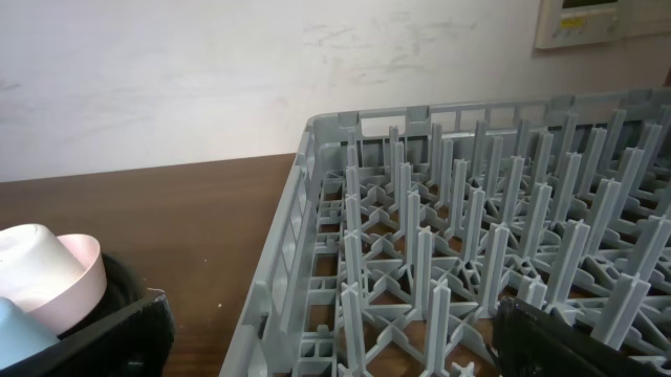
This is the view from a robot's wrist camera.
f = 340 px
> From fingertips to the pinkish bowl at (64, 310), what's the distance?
0.31 m
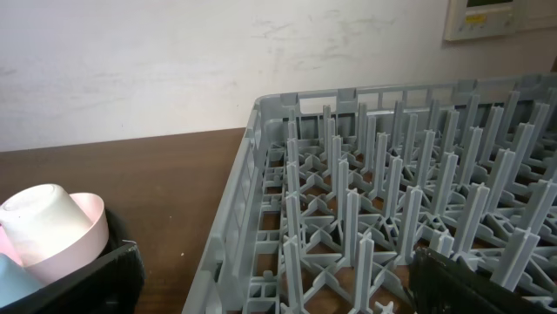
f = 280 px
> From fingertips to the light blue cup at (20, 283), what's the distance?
0.26 m
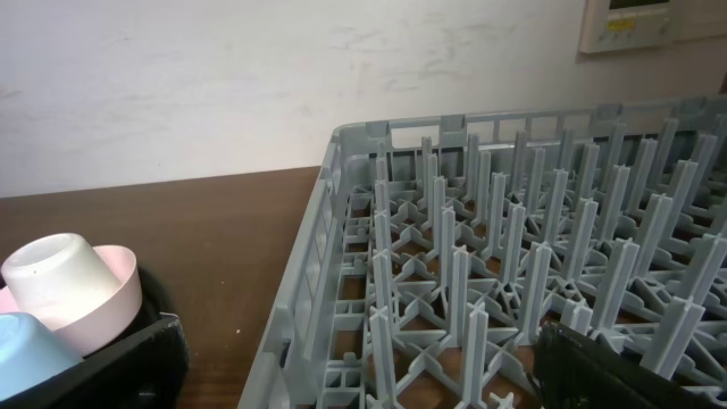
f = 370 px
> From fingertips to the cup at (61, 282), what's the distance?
0.32 m
